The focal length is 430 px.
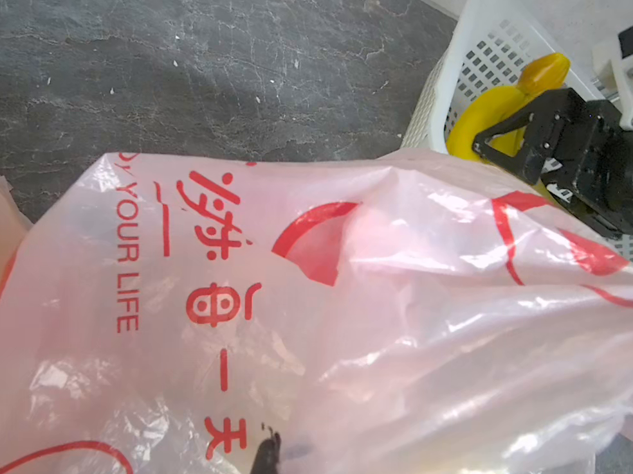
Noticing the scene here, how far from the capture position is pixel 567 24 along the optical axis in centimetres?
67.2

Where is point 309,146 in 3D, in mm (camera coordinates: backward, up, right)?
(-381, 76, -8)

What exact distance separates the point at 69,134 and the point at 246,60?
16.3 cm

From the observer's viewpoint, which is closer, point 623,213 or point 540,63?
point 623,213

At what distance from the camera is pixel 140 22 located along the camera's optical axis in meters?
0.323

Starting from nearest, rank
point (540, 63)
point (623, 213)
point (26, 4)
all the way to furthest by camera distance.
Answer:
point (26, 4) < point (623, 213) < point (540, 63)

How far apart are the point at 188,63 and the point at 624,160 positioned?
1.074 ft

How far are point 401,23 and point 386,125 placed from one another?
0.501 feet

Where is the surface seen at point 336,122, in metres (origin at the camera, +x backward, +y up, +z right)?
(-0.408, 0.102, 0.017)

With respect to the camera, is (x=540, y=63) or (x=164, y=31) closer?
(x=164, y=31)

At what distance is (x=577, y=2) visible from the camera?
63.5 cm

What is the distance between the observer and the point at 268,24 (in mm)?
396

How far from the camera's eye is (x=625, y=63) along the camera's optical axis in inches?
13.45

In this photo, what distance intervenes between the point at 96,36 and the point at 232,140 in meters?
0.120

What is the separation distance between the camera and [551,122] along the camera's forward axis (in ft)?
1.062

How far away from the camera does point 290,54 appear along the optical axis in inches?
15.78

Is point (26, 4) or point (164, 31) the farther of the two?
point (164, 31)

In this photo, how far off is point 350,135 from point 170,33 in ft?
0.592

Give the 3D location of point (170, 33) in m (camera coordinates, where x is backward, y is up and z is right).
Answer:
(-0.335, 0.154, -0.119)

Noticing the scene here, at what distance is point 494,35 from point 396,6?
0.134 meters

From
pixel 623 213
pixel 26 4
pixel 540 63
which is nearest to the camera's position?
pixel 26 4

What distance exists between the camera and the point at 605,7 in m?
0.650

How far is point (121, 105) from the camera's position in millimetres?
296
